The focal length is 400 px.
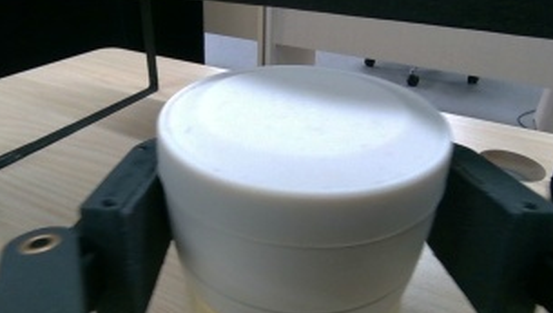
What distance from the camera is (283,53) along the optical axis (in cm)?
177.5

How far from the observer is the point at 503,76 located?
4.231 ft

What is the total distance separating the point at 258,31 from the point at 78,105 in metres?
1.325

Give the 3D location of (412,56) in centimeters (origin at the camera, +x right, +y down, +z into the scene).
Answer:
(47.8, -35.3, 139.3)

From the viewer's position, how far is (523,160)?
0.365 metres

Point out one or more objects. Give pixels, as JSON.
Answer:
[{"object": "white lid", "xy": [303, 143]}]

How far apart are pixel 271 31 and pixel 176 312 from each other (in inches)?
60.65

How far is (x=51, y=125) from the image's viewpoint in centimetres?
36.1

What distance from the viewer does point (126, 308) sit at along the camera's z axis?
7.3 cm

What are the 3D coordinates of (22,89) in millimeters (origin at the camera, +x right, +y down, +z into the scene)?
(-295, -78, 441)

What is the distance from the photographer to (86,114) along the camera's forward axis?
15.09 inches

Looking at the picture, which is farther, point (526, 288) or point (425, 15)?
point (425, 15)

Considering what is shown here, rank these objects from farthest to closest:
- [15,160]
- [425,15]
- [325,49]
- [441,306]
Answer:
[325,49] > [15,160] > [441,306] > [425,15]

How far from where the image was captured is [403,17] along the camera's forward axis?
124mm

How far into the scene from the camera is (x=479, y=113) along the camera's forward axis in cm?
182.3

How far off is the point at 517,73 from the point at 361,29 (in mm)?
524

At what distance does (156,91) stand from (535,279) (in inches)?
16.92

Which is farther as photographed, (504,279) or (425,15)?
(425,15)
